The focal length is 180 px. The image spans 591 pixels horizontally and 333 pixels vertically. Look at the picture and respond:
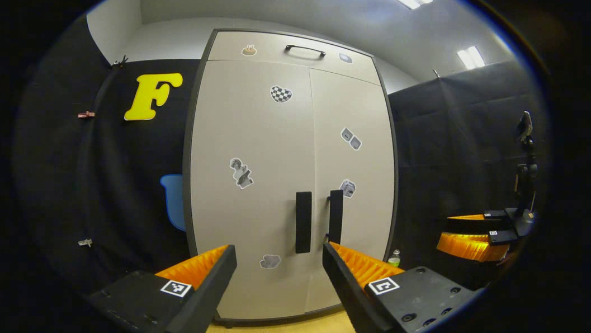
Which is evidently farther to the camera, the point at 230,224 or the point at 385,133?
the point at 385,133

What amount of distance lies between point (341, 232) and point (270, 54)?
21.67 inches

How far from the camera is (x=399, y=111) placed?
48.06 inches

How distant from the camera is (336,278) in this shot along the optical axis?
0.10 meters

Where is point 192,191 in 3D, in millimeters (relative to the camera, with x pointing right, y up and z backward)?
(-199, -56, -302)

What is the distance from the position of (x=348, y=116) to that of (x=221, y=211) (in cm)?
39.2

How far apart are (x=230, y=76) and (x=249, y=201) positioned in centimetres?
31.9

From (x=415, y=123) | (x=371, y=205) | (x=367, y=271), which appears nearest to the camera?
(x=367, y=271)

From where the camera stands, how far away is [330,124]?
41.1cm

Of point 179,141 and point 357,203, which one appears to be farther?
point 179,141

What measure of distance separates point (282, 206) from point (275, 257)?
0.455 feet

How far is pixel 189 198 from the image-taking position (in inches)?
11.79

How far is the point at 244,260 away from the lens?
328mm

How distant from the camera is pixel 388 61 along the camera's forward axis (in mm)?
1976

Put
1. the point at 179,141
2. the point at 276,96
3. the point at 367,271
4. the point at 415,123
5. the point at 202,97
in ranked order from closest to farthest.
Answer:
the point at 367,271, the point at 202,97, the point at 276,96, the point at 179,141, the point at 415,123

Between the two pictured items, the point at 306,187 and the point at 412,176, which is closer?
the point at 306,187

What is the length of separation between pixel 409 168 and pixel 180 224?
149.9 centimetres

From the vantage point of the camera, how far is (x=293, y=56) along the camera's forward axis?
404 millimetres

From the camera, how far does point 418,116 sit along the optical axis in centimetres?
106.8

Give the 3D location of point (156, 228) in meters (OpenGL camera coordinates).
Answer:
(-0.647, -0.343, -0.606)

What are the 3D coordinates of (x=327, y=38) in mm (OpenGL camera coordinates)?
(431, 1698, -1580)

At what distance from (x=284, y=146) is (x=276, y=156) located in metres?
0.03

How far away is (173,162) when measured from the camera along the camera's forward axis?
67.5cm
